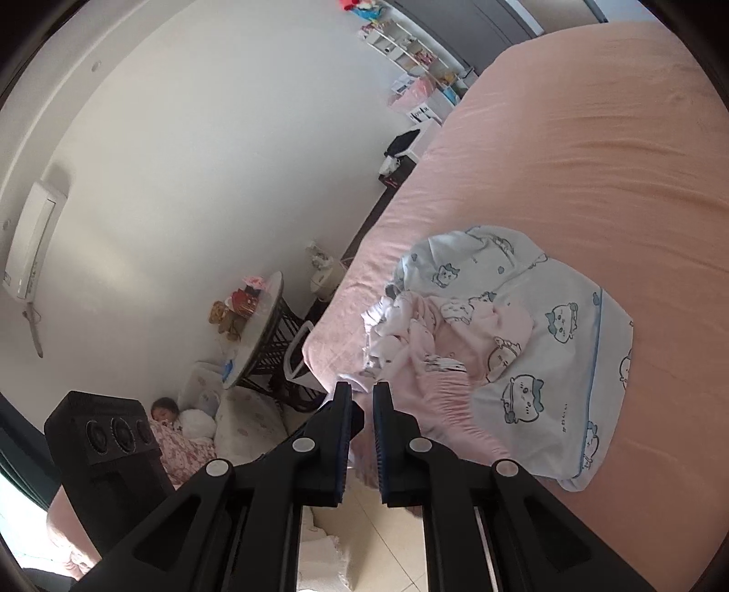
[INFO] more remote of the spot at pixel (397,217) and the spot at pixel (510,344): The spot at pixel (397,217).
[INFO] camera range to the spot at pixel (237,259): 155 centimetres.
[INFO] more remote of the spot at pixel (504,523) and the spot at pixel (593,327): The spot at pixel (593,327).
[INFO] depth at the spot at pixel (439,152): 60 centimetres.
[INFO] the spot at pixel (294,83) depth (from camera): 136 centimetres.
